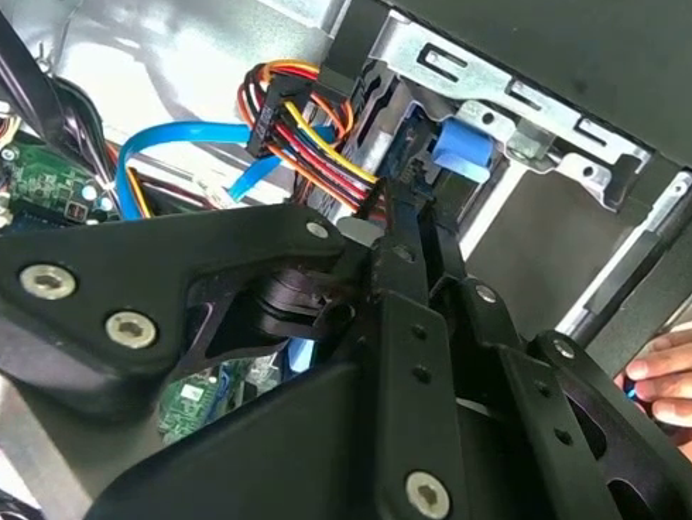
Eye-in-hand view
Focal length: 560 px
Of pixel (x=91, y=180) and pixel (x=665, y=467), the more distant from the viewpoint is pixel (x=91, y=180).
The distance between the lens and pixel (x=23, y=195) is 31.0cm.
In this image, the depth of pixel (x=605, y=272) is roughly 17.1cm.
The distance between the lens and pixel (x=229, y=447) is 6.7cm.
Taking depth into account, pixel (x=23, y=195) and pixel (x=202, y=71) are 12.0cm apart.
